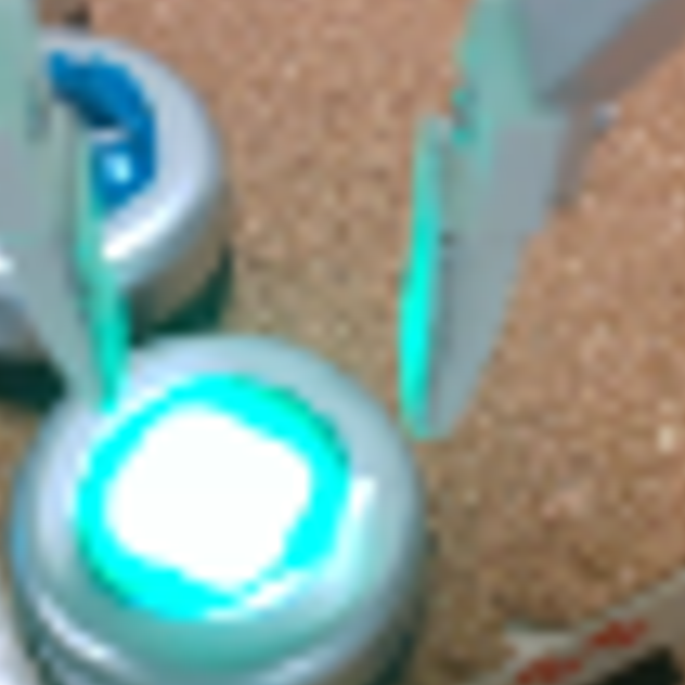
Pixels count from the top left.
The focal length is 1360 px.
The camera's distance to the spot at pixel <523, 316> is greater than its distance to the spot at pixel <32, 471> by 2.7 inches.
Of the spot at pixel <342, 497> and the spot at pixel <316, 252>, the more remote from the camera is the spot at pixel <316, 252>.
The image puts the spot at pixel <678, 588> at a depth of 10.0 inches.
